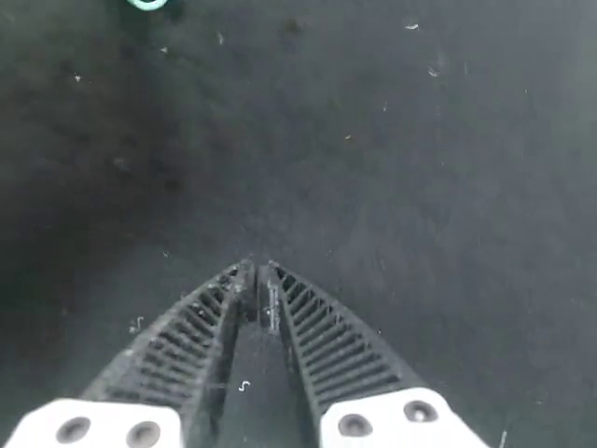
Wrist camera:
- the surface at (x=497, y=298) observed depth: 19.7 centimetres
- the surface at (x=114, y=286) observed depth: 15.9 centimetres
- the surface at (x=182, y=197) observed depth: 17.5 centimetres
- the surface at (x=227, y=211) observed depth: 17.9 centimetres
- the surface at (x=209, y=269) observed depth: 17.1 centimetres
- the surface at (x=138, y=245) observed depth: 16.6 centimetres
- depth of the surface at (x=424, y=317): 18.6 centimetres
